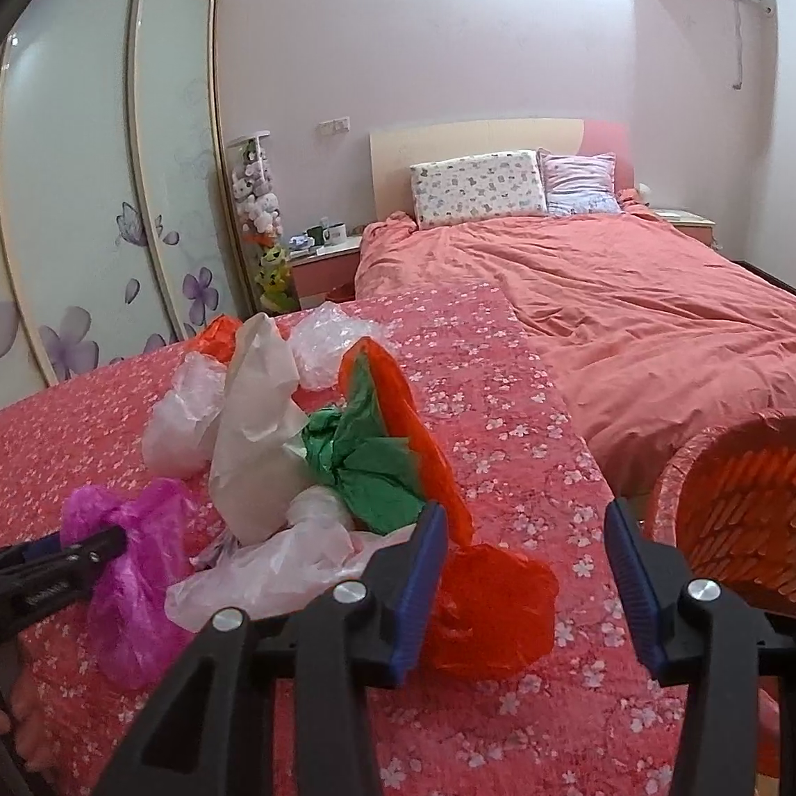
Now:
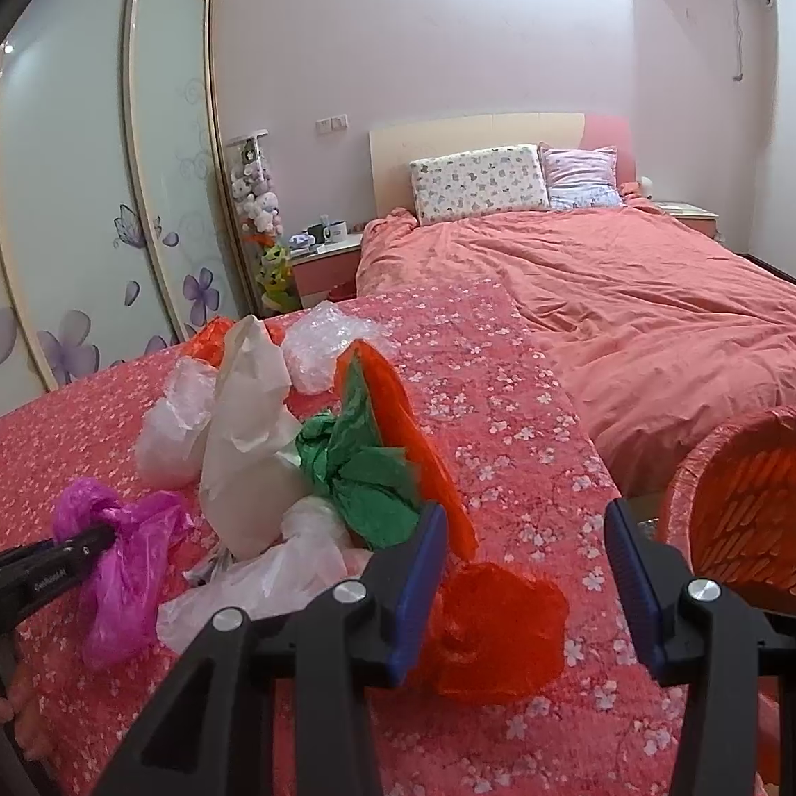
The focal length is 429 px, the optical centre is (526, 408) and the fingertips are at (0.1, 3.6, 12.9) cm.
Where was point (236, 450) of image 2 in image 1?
[247, 440]
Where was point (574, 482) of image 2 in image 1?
[565, 476]
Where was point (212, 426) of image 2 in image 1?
[222, 418]
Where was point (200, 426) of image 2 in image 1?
[209, 418]
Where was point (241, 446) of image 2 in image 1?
[251, 437]
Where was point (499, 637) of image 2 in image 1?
[493, 616]
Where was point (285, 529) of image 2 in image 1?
[291, 516]
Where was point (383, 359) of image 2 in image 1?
[388, 356]
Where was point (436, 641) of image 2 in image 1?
[435, 618]
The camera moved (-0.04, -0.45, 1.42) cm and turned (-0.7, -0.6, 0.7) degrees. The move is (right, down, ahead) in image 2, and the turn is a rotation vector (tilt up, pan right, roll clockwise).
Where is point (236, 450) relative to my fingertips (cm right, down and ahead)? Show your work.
Match in image 1: (247, 440)
Lens distortion: too large to triangulate
Depth: about 17.4 cm
Right of the camera: about -14.1 cm
Down from the camera: about 2.1 cm
Offset = (right, down, depth) - fingertips = (-14.1, 2.1, 17.4) - (0.1, 3.6, 12.9) = (-14.2, -1.5, 4.5) cm
Is that point where the fingertips would close? no
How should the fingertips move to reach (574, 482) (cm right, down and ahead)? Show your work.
Match in image 1: (565, 476)
Lens distortion: small
Corrected for the turn = (565, 476) rotated by (0.7, 0.6, -0.7) degrees = (570, 470)
Parallax in y = 470 - 482 = -12 px
Pixels from centre = 470 - 408 = 62 px
Depth = (focal length * move down - pixels from centre * move ahead) / parallax = (429 * (-0.45) - 62 * 1.42) / (-12) = (-193.05 - 88.04) / (-12) = -281.09 / (-12) = 23.4 cm
Right of the camera = (x - centre x) * depth / focal length = (574 - 526) * 23.4 / 429 = 2.6 cm
Down from the camera = (y - centre y) * depth / focal length = (482 - 408) * 23.4 / 429 = 4.0 cm
Offset = (right, down, depth) - fingertips = (2.6, 4.0, 23.4) - (0.1, 3.6, 12.9) = (2.5, 0.4, 10.5) cm
Is that point where the fingertips would close? no
